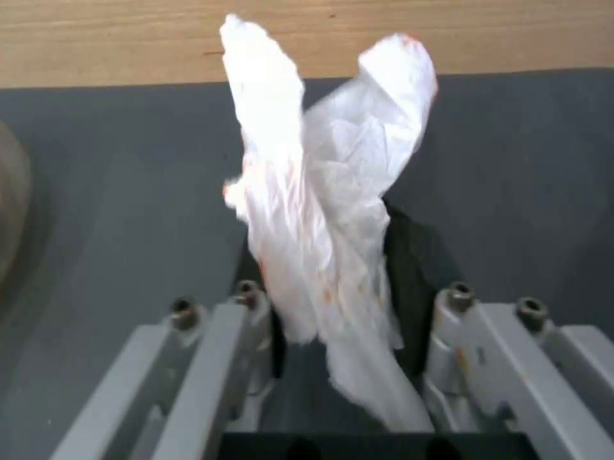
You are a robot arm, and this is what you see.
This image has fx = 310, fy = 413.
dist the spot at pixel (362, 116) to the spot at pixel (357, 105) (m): 0.004
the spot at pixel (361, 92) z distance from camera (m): 0.117
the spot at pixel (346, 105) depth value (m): 0.117
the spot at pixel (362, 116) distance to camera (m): 0.115
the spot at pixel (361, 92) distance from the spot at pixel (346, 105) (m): 0.006
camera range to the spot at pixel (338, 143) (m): 0.112
